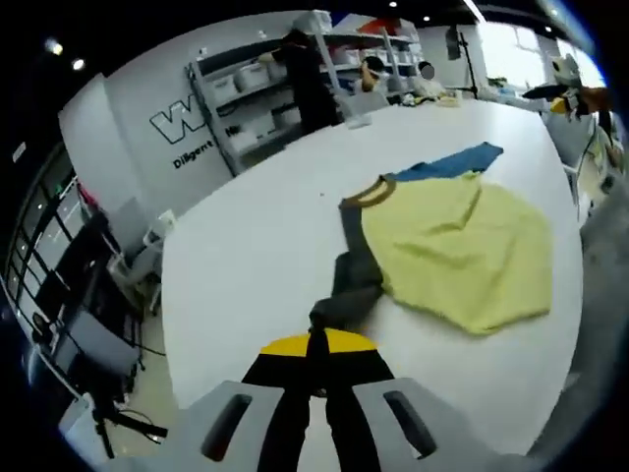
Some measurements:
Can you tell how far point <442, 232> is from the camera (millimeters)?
280 mm
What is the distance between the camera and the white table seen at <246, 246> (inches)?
17.5 in
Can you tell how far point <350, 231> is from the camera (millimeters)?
358 mm
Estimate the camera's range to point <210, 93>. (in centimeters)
143.7 cm
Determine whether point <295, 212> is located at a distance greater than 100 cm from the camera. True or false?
false
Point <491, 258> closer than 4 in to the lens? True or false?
false
